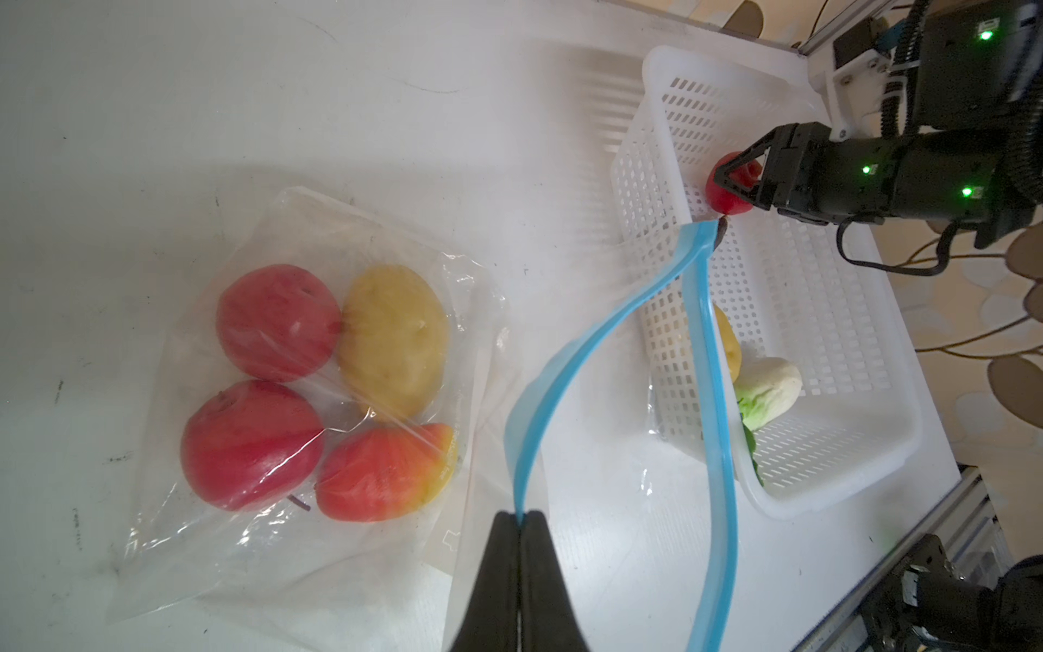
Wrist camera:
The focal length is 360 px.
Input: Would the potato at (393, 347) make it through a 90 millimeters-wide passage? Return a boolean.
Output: true
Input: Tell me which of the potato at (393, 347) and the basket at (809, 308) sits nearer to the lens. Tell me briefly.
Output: The potato is closer to the camera.
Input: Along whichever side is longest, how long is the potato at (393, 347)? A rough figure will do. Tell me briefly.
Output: 96 millimeters or so.
